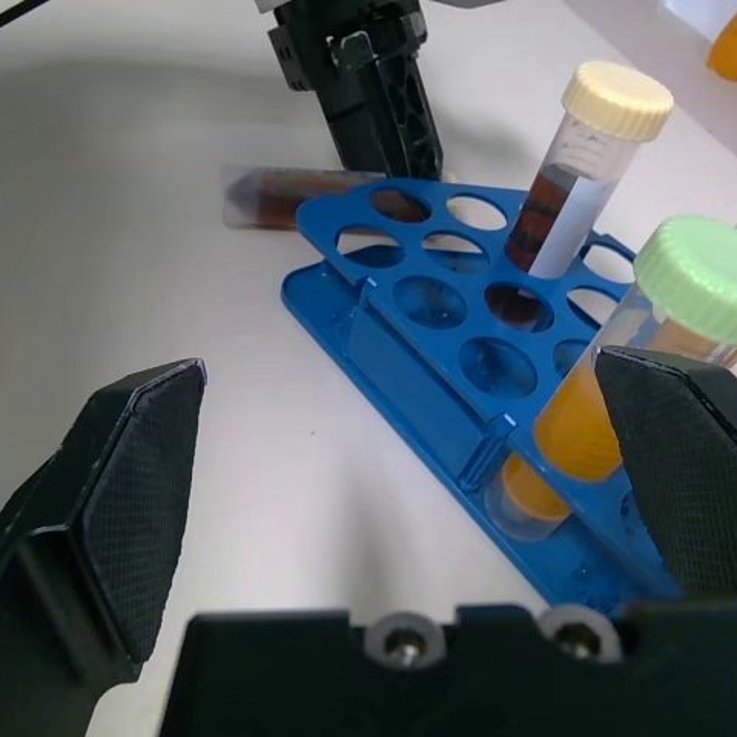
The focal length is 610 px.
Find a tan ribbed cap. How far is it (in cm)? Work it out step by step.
Position in the image: (608, 95)
Edge pixels: (573, 78), (664, 123)
Size in pixels = sqrt((664 - 573)**2 + (123 - 78)**2) = 102 px
Physical size ~ 3.1 cm
Depth = focal length * physical size / size in pixels = 610 * 3.1 / 102 = 18.5 cm
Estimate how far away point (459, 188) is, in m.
0.267
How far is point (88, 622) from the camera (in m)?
0.065
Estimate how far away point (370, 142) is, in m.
0.283
